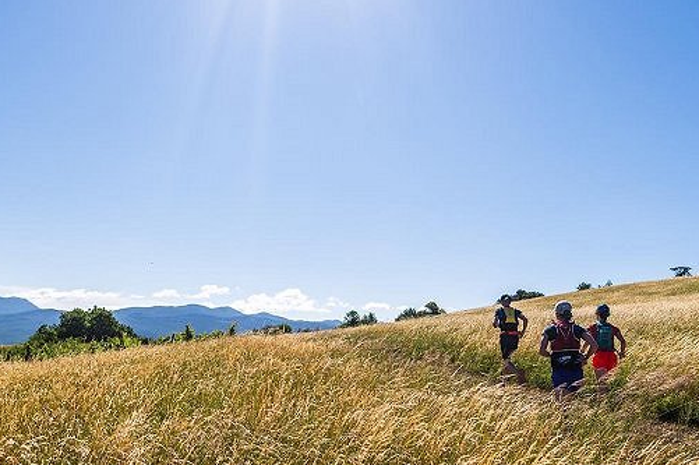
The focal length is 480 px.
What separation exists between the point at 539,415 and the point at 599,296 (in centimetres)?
4373

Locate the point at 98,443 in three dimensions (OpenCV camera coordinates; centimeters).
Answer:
(-206, 181, 438)

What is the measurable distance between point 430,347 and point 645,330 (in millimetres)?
7476

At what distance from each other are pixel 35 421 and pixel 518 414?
203 inches

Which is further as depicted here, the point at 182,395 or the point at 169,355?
the point at 169,355

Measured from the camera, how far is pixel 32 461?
407 centimetres

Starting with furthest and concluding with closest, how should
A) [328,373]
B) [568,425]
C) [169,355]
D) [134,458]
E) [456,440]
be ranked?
[169,355] > [328,373] > [568,425] > [456,440] > [134,458]

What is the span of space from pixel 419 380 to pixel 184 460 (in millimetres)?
5350

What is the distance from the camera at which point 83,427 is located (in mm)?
5001

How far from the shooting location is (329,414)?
5.52m

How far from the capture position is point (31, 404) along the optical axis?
5.83 meters

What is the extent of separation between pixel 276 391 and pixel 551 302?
43116mm

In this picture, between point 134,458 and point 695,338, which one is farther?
point 695,338

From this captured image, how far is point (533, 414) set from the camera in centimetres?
550

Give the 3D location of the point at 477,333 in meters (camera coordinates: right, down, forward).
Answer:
(4.96, 3.88, 17.63)

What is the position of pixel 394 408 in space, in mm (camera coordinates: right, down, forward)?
(549, 2078, 5498)

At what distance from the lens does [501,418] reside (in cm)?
583

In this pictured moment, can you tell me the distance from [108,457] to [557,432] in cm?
456

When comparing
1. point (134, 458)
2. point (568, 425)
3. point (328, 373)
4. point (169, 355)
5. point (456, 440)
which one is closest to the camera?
point (134, 458)

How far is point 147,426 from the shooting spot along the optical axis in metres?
4.77

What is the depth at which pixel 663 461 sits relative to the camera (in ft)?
16.2

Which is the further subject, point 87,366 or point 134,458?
point 87,366

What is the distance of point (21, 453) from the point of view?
13.5ft
